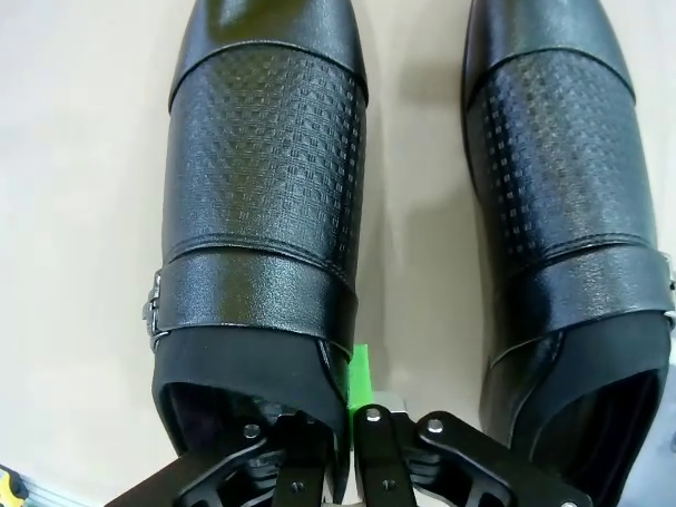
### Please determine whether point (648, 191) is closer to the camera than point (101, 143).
yes

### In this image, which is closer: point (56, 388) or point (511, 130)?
point (511, 130)

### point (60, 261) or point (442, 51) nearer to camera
point (442, 51)

